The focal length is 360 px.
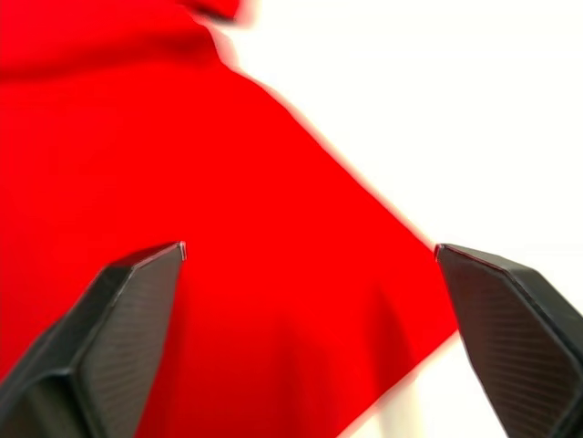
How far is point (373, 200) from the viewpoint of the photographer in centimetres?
16.3

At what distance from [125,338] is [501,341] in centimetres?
7.3

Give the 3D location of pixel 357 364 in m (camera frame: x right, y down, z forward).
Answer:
(0.022, 0.049, 0.119)

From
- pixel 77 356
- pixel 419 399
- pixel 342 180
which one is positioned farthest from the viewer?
pixel 342 180

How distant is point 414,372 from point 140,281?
0.304 ft

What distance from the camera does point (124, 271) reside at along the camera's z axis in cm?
7.1

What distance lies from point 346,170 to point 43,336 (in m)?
0.138

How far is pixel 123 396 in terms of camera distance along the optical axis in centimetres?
6.5

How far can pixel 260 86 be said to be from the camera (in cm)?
20.4

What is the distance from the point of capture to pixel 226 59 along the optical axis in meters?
0.215

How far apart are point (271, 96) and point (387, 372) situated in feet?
0.496

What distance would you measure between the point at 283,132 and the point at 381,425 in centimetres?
13.7

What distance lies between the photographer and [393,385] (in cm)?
11.7

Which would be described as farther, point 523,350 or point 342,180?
point 342,180

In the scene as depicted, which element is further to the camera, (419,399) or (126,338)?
(419,399)

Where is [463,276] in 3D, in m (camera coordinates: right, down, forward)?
(0.042, 0.015, 0.088)

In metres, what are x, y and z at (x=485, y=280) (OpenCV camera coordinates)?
(0.042, 0.014, 0.076)

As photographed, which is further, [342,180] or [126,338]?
[342,180]

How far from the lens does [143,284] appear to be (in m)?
0.074

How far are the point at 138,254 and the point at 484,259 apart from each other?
0.080m

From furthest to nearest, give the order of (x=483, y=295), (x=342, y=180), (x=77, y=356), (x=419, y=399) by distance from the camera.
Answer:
(x=342, y=180), (x=419, y=399), (x=483, y=295), (x=77, y=356)

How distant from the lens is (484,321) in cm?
7.7

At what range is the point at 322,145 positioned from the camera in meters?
0.181
